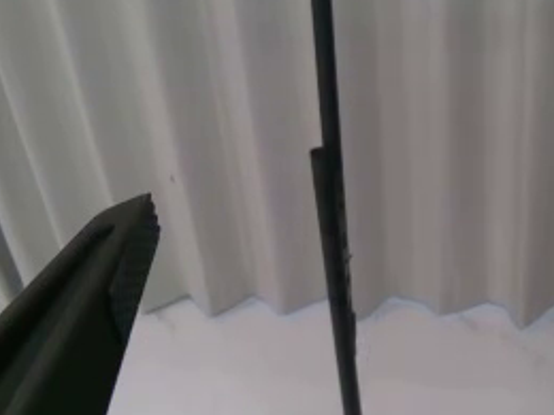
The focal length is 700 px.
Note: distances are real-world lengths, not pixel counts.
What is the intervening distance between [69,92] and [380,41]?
0.703 metres

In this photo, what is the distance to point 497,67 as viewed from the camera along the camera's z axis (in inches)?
54.70

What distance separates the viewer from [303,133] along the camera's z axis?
61.48 inches

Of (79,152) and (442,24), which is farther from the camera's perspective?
(79,152)

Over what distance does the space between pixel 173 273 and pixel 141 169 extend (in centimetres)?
27.3

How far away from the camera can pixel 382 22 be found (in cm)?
142.6

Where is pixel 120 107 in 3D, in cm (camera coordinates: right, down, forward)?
(-34.4, -22.3, 162.0)

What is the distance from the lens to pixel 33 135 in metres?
1.673

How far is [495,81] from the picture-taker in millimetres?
1406

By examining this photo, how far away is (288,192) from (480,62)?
0.531 m

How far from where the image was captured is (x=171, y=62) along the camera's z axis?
151.8 centimetres

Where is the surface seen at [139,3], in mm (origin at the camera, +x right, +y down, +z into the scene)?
(-270, -412, 1455)

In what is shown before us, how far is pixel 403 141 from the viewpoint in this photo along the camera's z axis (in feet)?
5.089

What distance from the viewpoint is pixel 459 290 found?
1.649m

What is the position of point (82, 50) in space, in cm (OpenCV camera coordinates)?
(-40.9, -33.6, 155.2)

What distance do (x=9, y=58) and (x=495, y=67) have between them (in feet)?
3.413

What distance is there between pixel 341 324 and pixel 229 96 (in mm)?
898

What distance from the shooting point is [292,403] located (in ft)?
4.775

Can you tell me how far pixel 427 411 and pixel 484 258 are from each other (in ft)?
1.421

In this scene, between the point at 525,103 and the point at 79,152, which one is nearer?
the point at 525,103
